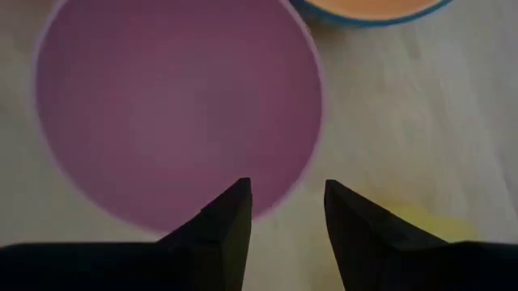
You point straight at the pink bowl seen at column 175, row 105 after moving 75 mm to the left and 15 mm up.
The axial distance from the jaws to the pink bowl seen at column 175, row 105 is 103 mm.
